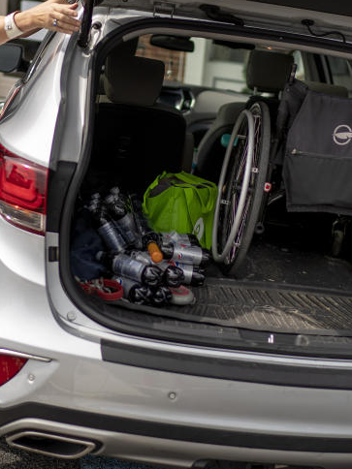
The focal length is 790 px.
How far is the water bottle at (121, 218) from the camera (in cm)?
328.3
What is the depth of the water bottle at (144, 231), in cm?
333.5
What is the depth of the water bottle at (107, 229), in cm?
313.1
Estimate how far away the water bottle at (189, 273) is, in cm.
306.6
